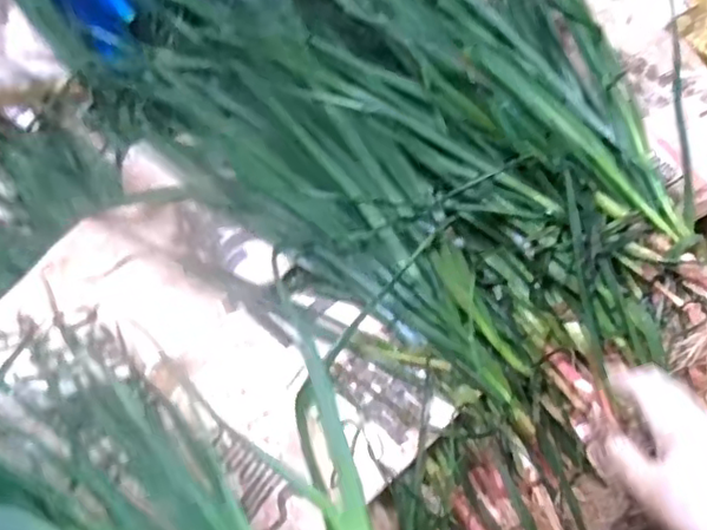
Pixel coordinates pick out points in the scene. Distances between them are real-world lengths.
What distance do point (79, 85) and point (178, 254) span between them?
0.25 meters

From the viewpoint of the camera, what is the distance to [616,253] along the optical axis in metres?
0.59

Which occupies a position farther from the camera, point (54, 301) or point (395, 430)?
point (54, 301)

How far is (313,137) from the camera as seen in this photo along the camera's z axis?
71.9cm

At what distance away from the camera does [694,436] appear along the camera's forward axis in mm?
448

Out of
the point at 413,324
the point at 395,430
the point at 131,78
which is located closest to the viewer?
the point at 395,430

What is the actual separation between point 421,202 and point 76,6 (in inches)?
18.05

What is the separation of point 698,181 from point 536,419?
269 mm

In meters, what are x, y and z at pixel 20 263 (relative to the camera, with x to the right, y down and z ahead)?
(-0.306, 0.008, 0.721)

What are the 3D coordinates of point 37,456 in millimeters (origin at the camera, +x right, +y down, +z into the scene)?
(-231, 147, 542)

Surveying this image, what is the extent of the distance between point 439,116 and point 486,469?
1.083ft

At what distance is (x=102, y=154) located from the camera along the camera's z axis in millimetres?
820

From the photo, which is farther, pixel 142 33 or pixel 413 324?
pixel 142 33

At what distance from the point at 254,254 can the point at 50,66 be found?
34.5 cm

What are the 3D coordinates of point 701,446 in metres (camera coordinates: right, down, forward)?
(0.244, 0.126, 0.441)

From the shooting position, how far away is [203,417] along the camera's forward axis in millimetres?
581

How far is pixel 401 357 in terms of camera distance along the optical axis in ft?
2.01

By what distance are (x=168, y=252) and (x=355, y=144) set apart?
0.21 m

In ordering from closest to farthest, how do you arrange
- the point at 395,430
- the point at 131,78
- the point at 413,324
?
the point at 395,430, the point at 413,324, the point at 131,78

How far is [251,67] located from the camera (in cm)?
80.9

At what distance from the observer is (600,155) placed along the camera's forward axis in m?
0.64

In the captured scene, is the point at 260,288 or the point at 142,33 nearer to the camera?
the point at 260,288

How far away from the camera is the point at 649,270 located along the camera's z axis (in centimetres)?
58.0
